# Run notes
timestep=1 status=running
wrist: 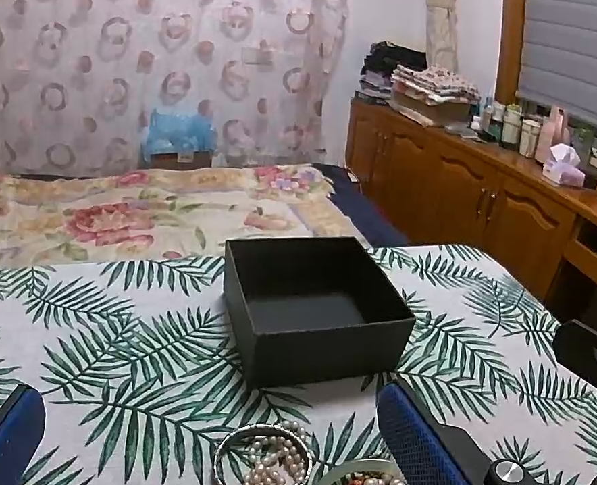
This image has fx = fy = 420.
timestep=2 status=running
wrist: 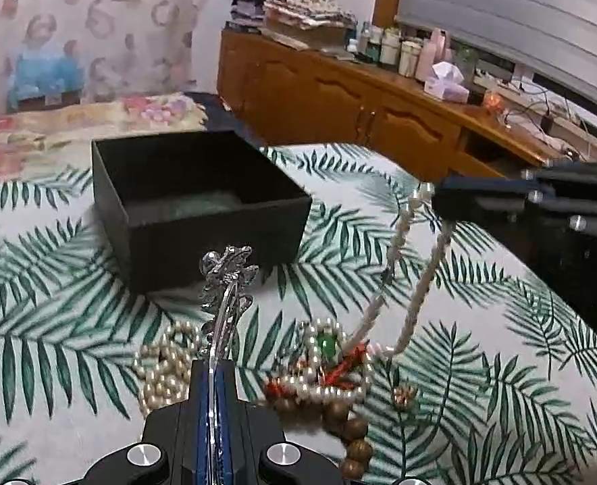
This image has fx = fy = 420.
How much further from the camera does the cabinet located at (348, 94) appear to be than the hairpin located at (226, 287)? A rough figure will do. 1456 millimetres.
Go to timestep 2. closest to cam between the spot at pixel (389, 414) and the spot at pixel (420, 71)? The spot at pixel (389, 414).
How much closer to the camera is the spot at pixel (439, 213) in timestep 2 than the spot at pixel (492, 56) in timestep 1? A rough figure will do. 1608 millimetres.
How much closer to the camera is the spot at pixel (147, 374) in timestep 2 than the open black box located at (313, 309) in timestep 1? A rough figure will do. 195 millimetres.
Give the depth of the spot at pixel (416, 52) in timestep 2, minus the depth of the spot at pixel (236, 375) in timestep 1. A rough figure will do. 1293 millimetres.
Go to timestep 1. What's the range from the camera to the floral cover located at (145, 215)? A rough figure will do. 1182 millimetres.
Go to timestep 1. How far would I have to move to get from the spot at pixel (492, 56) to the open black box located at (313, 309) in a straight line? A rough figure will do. 1994 millimetres.
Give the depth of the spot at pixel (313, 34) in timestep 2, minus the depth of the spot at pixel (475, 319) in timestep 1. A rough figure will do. 1290 millimetres.
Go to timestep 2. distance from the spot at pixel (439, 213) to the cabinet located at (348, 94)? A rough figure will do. 1525 millimetres.
